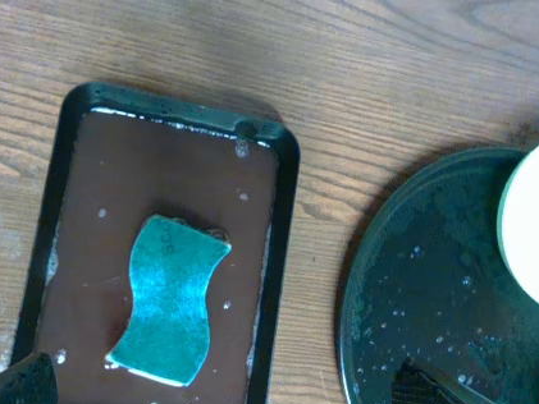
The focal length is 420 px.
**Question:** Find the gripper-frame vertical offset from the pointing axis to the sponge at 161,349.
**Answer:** down: 5.8 in

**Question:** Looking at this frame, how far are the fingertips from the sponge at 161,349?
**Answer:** 9.1 in

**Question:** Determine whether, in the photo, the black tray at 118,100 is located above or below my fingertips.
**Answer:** above

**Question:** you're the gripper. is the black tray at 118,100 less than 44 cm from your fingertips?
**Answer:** yep

